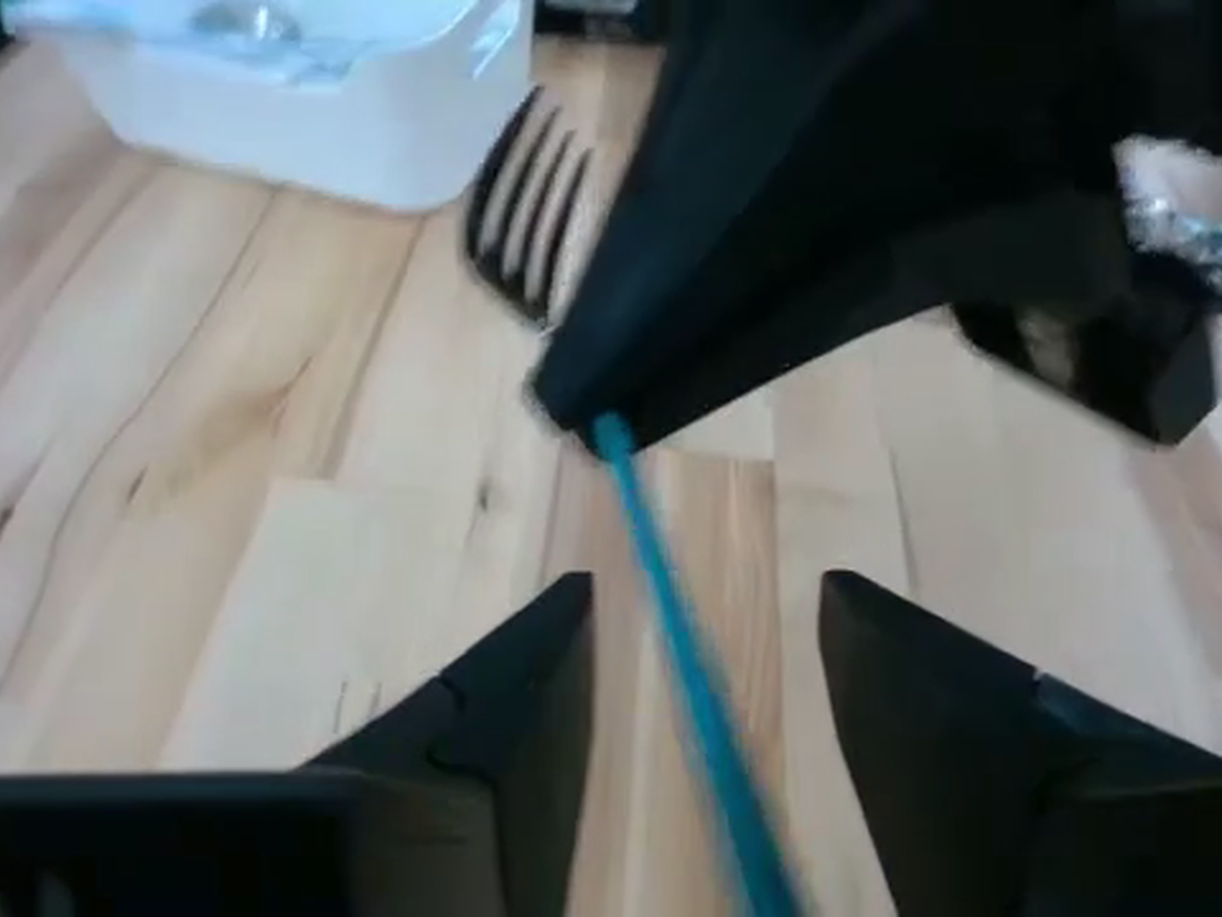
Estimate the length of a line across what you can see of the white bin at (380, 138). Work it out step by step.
True size: about 19.3 cm
Opposite edges: (95, 105), (515, 105)
Apparent size = 515 - 95 = 420 px
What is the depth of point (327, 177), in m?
0.37
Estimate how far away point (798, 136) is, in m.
0.10
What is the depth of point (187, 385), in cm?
30.8
